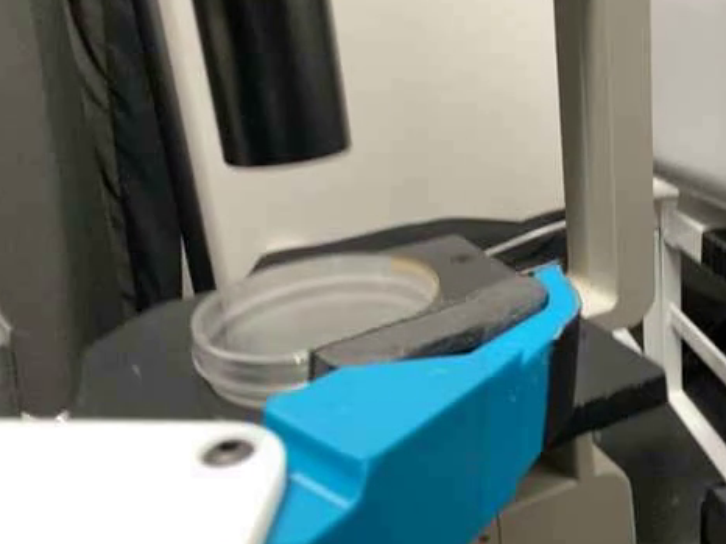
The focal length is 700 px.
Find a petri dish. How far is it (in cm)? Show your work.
Location: (256, 328)
Edge pixels: (196, 369), (419, 261)
Size in pixels = sqrt((419 - 196)^2 + (369 - 261)^2) = 248 px
Actual size ≈ 9.4 cm
Depth = focal length * actual size / size in pixels = 700 * 9.4 / 248 = 26.5 cm
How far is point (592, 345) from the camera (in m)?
0.254
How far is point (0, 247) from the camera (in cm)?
71.0
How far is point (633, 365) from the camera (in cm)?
23.8
